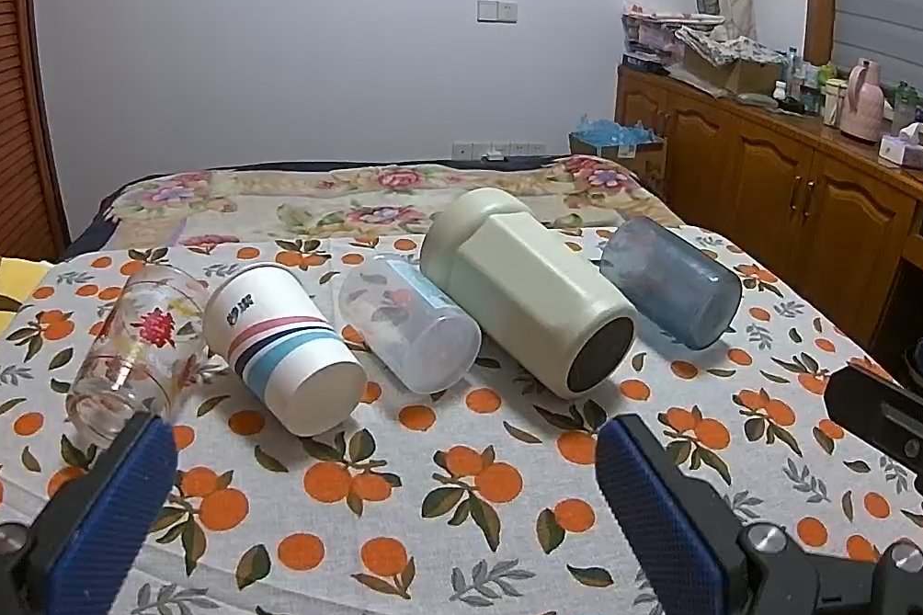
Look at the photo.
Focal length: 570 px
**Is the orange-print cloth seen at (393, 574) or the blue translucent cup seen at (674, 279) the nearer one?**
orange-print cloth

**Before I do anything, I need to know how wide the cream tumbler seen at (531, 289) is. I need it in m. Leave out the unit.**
0.073

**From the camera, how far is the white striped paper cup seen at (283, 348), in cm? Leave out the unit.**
27.7

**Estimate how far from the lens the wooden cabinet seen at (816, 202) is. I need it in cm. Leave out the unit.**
123.2

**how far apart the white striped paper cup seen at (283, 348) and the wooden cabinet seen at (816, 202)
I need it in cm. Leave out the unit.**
158.2

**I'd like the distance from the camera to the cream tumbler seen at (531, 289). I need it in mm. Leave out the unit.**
311

